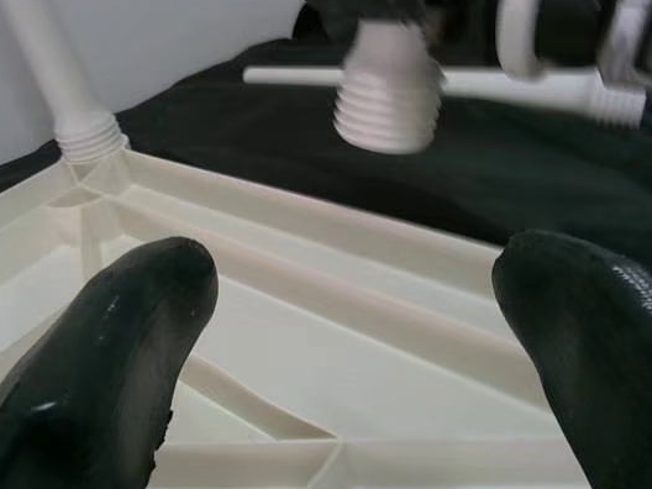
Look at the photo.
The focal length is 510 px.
sensor-to-surface at [72, 383] distance ... 5.8 cm.
farther from camera (the surface at [589, 329] vs the surface at [357, 324]) ... The surface at [357, 324].
distance from the surface at [525, 335] to the surface at [154, 289] ... 6.6 cm.
farther from camera (the surface at [93, 331] vs the surface at [525, 335]) ... The surface at [525, 335].
the surface at [154, 289]-the surface at [74, 187] closer to camera ... The surface at [154, 289].
